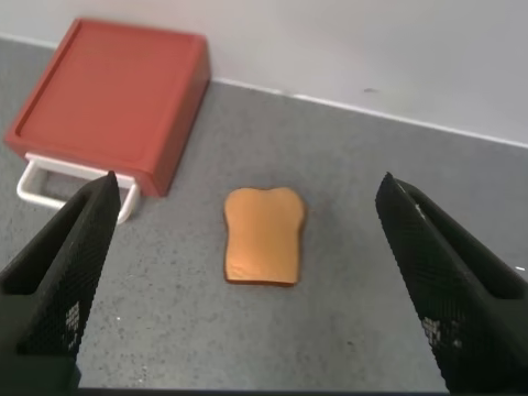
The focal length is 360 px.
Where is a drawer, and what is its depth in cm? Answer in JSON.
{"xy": [113, 99], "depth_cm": 44.6}
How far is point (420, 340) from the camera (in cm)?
37.6
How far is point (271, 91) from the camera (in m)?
0.522
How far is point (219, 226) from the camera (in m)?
0.445
